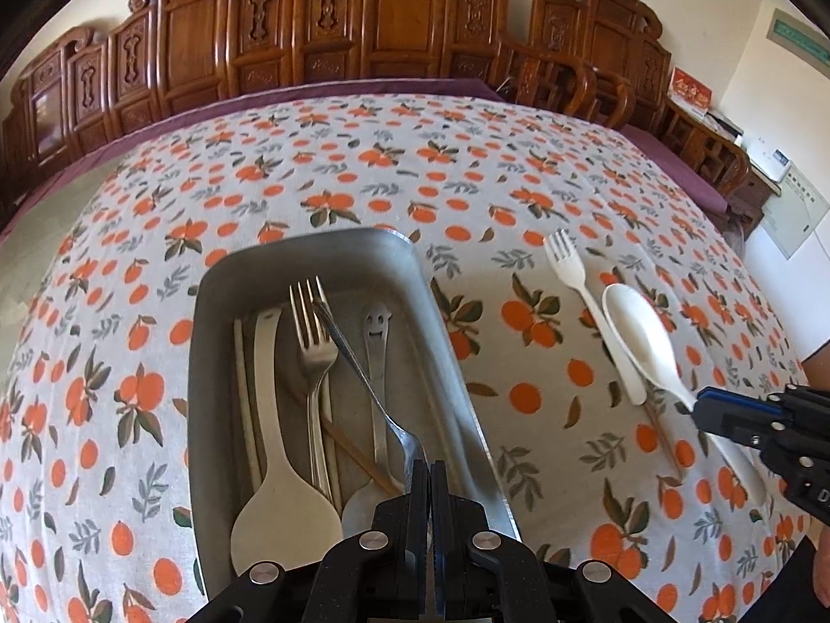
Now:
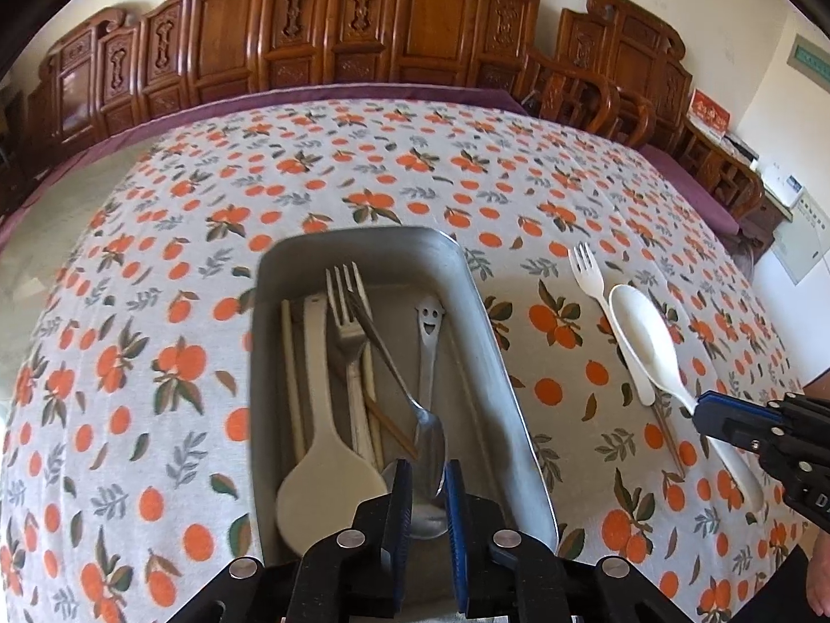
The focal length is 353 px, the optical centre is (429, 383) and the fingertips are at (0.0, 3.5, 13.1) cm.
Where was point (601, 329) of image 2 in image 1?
[584, 323]
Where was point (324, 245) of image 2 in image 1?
[272, 256]
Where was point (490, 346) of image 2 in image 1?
[447, 353]
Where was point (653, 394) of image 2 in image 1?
[644, 391]
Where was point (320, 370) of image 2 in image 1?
[269, 393]
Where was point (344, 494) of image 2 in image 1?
[299, 528]
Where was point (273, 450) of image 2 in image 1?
[227, 482]
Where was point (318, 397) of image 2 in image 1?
[268, 423]
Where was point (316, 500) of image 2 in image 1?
[270, 536]
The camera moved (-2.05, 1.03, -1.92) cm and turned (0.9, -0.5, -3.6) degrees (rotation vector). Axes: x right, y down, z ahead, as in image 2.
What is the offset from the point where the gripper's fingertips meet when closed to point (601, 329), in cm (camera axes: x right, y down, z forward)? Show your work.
Match in image 1: (584, 323)
Lens distortion: too large to triangulate
Estimated depth ~ 26.3 cm
Right of the camera ~ 14.2 cm
Down from the camera ~ -4.4 cm
From the fingertips = (right, down, depth) - fingertips = (14.2, -4.4, 26.3) - (0.0, 3.5, 13.1) = (14.2, -7.9, 13.2) cm
Between the fingers? no
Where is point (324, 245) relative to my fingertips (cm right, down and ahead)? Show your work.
Match in image 1: (272, 256)
Lens distortion: too large to triangulate
Estimated depth ~ 19.9 cm
Right of the camera ~ -6.5 cm
Down from the camera ~ -8.5 cm
From the fingertips = (right, down, depth) - fingertips = (-6.5, -8.5, 19.9) - (0.0, 3.5, 13.1) = (-6.5, -12.0, 6.8) cm
Between the fingers? no
